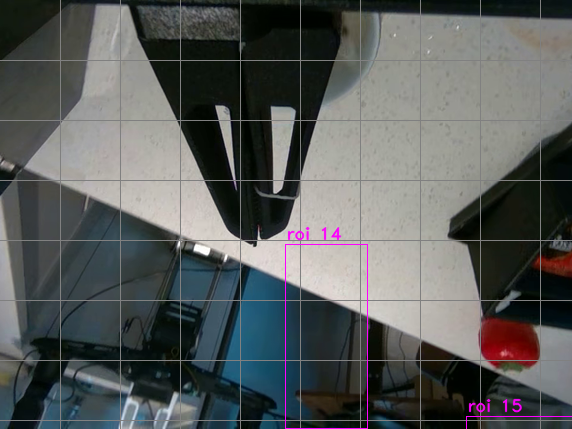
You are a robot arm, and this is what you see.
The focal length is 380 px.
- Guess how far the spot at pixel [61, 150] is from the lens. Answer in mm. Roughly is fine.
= 400
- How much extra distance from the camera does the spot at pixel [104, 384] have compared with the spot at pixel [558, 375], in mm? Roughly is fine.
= 599
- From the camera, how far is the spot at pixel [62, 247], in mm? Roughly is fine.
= 1104
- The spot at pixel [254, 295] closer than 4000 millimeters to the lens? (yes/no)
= Yes.
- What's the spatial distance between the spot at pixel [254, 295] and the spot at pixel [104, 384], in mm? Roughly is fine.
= 692
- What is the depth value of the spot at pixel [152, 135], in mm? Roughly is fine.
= 364
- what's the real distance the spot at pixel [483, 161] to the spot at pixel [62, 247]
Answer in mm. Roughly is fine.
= 1134
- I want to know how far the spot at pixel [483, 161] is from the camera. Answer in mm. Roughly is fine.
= 333
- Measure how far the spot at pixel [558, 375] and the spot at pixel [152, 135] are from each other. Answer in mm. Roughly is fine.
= 757
